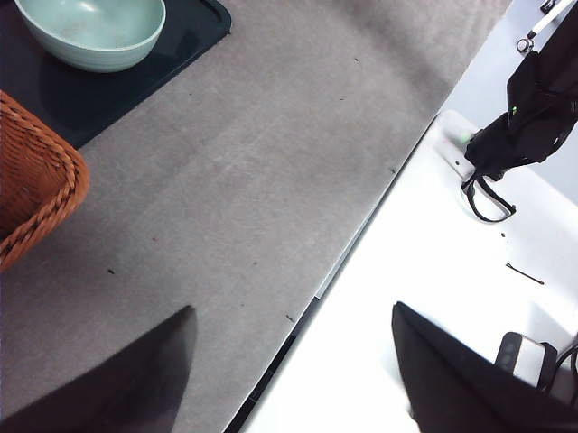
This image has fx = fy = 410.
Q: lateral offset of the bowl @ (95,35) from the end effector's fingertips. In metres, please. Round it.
It comes to 0.20 m left.
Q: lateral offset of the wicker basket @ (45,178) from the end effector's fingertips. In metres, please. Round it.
It comes to 0.19 m left.
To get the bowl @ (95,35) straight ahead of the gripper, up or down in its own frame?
It's up.
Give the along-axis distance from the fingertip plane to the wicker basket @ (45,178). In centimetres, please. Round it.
20 cm.
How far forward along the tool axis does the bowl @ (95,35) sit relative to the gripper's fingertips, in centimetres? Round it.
It's 35 cm.
